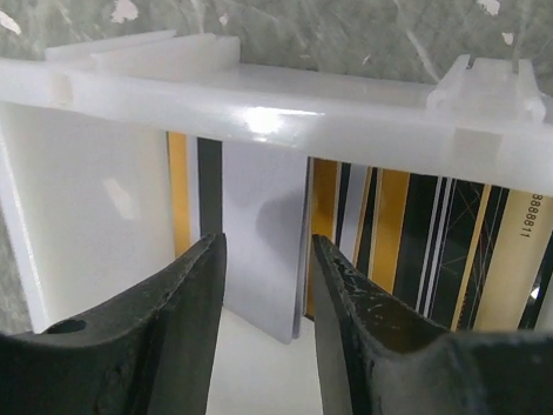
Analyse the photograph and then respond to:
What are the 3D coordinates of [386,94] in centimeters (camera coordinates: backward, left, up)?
(-13.2, -3.2, 3.3)

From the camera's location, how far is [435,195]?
5.58 inches

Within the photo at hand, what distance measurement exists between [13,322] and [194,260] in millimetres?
277

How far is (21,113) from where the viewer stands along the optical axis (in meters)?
0.12

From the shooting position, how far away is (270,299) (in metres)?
0.17

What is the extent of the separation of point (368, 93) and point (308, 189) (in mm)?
36

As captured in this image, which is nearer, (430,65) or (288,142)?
(288,142)

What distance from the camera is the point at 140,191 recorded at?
6.99 inches

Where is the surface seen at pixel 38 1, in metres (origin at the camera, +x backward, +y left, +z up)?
(-0.201, 0.105, 0.091)

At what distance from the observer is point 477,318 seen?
15.7cm

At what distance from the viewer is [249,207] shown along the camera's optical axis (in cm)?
16.0

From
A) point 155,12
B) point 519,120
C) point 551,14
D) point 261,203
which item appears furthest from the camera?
point 155,12

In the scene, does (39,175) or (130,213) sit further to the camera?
(130,213)

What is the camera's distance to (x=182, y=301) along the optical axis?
0.10m

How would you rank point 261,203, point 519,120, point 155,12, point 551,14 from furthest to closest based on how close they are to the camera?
point 155,12 > point 261,203 > point 551,14 > point 519,120

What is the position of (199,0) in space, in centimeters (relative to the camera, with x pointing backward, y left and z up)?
(-16.7, 2.9, 7.6)

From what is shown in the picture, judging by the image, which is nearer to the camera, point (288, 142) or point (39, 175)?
point (288, 142)

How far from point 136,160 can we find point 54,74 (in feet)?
0.23

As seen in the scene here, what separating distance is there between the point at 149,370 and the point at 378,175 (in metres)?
0.09

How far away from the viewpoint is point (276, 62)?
0.538ft

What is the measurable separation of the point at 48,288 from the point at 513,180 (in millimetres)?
136

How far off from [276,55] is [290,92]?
0.03 meters

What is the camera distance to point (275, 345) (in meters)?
0.18
